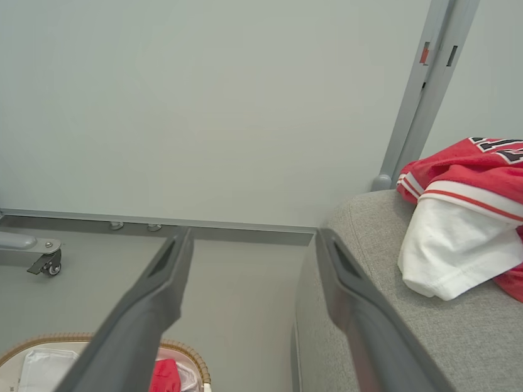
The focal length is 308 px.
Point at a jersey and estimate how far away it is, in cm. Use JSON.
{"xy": [519, 199], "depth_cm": 22.0}
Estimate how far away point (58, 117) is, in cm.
65.0
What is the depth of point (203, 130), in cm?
65.4
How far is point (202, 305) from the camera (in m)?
0.661
